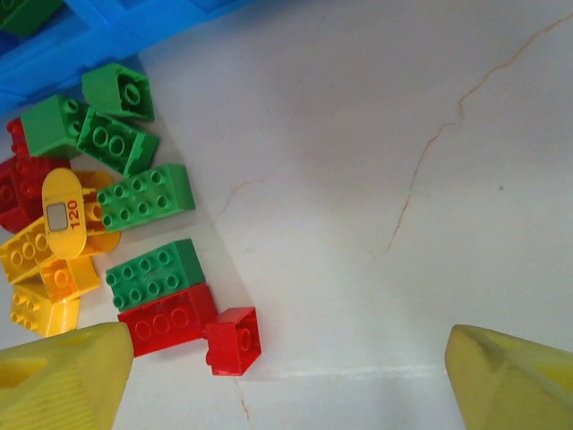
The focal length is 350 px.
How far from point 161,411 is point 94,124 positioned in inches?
8.42

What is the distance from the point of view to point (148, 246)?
25.5 centimetres

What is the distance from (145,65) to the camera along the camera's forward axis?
24.9 cm

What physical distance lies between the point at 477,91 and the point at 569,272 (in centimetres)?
10.0

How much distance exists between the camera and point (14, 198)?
271mm

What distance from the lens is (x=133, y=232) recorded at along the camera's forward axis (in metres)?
0.259

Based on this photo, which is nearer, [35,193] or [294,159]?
[294,159]

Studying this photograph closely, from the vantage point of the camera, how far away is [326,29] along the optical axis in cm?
20.4

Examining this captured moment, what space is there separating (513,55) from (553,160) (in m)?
0.056

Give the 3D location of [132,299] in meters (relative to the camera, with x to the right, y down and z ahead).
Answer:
(-0.101, 0.057, 0.234)

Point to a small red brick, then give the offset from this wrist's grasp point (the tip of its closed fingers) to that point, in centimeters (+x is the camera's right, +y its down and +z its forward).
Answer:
(235, 339), offset (-3.0, 3.8, 10.6)

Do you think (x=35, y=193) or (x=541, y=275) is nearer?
(x=541, y=275)

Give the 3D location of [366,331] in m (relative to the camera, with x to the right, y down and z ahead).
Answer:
(0.048, 0.068, 0.205)

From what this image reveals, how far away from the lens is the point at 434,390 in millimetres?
193

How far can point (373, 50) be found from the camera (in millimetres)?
196

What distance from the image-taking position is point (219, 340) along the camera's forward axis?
0.666 ft

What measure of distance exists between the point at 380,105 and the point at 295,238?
3.61 inches

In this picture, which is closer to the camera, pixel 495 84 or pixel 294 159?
pixel 495 84
